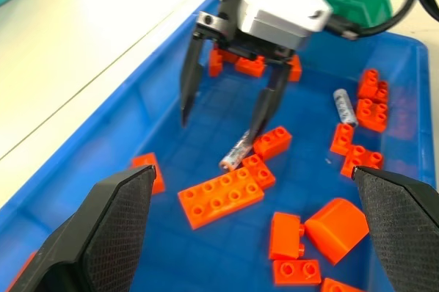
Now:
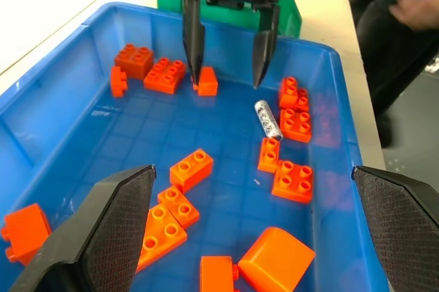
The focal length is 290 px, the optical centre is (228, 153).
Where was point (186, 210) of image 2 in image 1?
[265, 174]
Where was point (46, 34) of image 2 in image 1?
[158, 18]
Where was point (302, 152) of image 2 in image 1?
[375, 140]
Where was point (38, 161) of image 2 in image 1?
[153, 122]
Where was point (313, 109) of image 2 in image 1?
[391, 101]
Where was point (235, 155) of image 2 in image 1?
[311, 135]
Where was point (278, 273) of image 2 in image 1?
[340, 233]
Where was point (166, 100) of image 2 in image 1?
[253, 82]
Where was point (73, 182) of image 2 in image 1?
[177, 141]
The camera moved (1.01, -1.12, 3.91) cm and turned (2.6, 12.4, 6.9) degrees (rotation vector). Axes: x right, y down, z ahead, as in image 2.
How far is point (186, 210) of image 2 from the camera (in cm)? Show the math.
Same point in image 1: (265, 174)
Lens distortion: small
Without the rotation = (265, 174) rotated by (-2.6, -12.4, -6.9) degrees = (205, 186)
Shift in y = 186 - 210 = -24 px
Pixels from centre = 186 - 153 = 33 px
Depth = (focal length × move down - pixels from centre × move ahead) / shift = (290 × (-1.12) - 33 × 3.91) / (-24) = (-324.8 - 129.03) / (-24) = -453.83 / (-24) = 18.9 cm
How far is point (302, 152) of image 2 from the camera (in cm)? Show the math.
Same point in image 1: (375, 140)
Lens distortion: small
Without the rotation = (375, 140) rotated by (-2.6, -12.4, -6.9) degrees = (301, 141)
Shift in y = 141 - 152 = -11 px
Pixels from centre = 141 - 153 = -12 px
Depth = (focal length × move down - pixels from centre × move ahead) / shift = (290 × (-1.12) - (-12) × 3.91) / (-11) = (-324.8 - (-46.92)) / (-11) = -277.88 / (-11) = 25.3 cm
